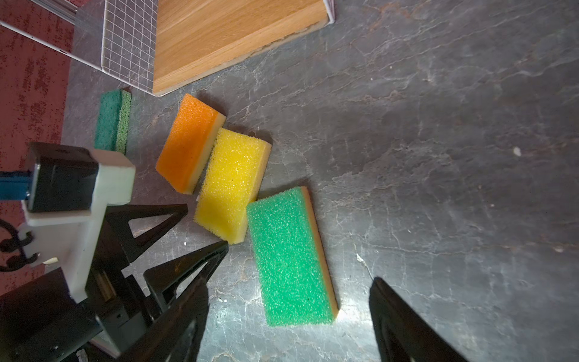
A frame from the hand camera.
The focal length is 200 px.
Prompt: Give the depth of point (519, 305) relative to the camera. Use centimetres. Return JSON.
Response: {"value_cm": 14.0}

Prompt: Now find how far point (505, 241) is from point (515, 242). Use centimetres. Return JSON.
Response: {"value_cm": 0.5}

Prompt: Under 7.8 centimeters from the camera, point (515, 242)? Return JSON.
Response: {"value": false}

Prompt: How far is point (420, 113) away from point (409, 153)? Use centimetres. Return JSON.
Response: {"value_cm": 3.3}

